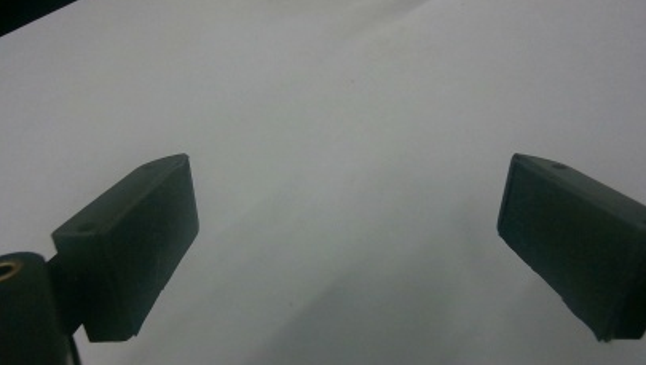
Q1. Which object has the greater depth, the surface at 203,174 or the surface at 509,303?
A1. the surface at 203,174

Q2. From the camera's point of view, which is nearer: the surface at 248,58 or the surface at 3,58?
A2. the surface at 248,58

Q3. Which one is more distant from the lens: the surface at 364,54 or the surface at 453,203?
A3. the surface at 364,54

